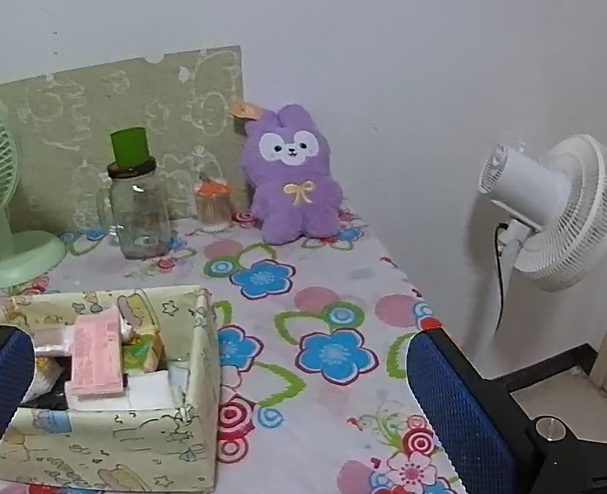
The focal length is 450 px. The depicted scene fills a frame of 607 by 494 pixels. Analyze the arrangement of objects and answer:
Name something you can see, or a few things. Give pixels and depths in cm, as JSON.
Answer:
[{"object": "white fan", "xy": [557, 213], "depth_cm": 70.2}]

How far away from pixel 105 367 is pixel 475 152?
2.556 feet

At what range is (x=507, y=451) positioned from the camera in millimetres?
71

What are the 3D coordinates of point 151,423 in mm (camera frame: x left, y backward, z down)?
(88, -250, 109)

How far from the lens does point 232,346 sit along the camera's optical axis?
18.03 inches

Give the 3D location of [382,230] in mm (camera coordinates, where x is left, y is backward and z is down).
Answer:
(-153, -869, -31)

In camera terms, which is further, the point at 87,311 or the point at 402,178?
the point at 402,178

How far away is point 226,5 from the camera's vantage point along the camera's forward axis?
2.064 feet

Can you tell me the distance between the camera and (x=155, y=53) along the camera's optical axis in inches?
25.07

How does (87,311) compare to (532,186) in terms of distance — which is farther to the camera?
(532,186)

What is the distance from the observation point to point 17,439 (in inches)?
9.69

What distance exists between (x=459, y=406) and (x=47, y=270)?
0.662 meters

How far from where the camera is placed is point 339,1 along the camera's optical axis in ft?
2.181

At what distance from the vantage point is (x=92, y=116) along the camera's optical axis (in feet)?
2.153

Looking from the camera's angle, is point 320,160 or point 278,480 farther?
point 320,160

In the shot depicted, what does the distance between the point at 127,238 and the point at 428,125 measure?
22.10 inches

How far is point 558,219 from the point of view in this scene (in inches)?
27.43

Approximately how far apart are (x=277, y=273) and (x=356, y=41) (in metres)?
0.412
